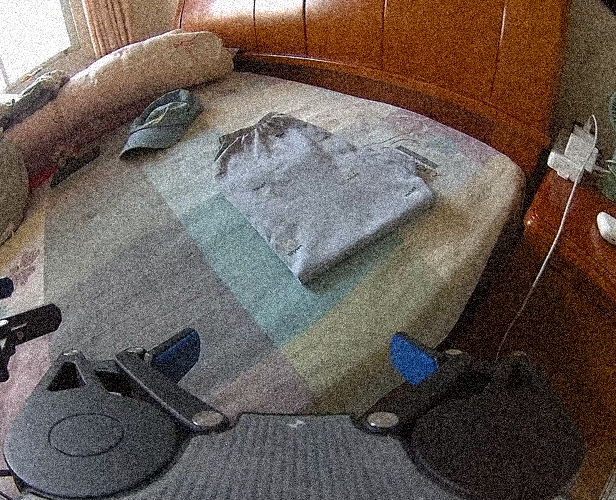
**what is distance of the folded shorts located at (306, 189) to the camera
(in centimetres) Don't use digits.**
thirty-seven centimetres

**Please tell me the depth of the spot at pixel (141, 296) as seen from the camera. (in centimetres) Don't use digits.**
twenty-nine centimetres

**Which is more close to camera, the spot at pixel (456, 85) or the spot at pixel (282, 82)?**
the spot at pixel (456, 85)

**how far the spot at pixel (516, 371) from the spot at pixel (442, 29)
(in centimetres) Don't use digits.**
fifty-nine centimetres

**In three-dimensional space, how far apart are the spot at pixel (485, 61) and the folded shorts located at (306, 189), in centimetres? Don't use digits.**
forty-one centimetres

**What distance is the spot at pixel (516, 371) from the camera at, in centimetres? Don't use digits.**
seven centimetres

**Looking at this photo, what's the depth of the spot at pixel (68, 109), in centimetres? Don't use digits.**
fifty-six centimetres

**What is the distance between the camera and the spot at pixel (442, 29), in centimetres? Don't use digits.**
forty centimetres

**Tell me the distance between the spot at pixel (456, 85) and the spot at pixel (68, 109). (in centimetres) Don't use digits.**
ninety-six centimetres

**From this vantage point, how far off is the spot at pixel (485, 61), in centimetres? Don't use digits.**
thirty-eight centimetres

